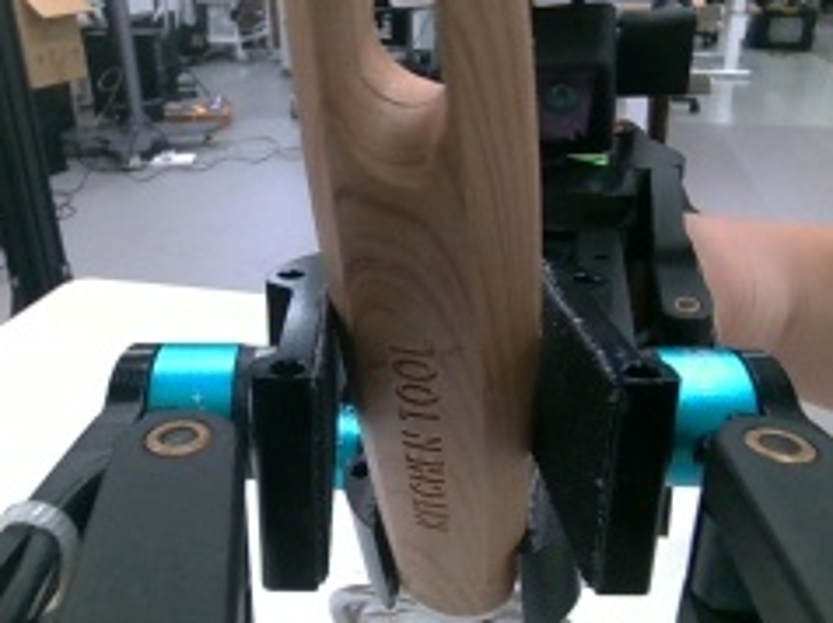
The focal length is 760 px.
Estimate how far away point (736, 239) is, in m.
0.246
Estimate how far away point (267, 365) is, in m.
0.079
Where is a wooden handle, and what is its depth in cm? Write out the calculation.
Pixel: (421, 152)
Edge pixels: (323, 244), (539, 224)
Apparent span = √((539 − 323)² + (244 − 224)²) = 217 px
True span ≈ 2.4 cm
Depth = focal length × true span ÷ apparent span = 760 × 2.4 ÷ 217 = 8.4 cm
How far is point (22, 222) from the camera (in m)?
1.359
